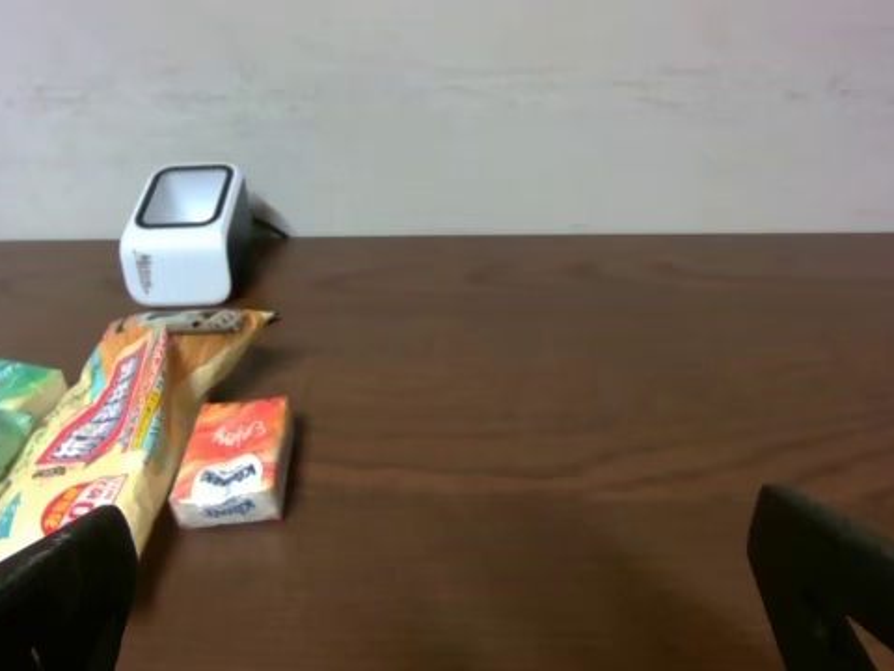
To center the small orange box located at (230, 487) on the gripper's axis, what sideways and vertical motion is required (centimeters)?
9.6 cm to the left, 11.6 cm down
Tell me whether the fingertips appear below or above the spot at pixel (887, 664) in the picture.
Above
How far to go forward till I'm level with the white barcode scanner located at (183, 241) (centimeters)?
38.7 cm
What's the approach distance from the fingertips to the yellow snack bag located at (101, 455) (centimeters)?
17.3 cm
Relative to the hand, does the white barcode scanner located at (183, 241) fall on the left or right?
Left
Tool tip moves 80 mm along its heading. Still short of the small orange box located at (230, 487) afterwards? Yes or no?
Yes
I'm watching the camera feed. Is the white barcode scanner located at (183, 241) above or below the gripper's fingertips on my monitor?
Above
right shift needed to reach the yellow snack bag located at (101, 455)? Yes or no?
No
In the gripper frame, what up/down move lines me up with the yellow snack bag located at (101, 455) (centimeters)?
10.8 cm down
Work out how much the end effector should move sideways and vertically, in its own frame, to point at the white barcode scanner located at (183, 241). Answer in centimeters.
19.5 cm to the left, 6.0 cm down
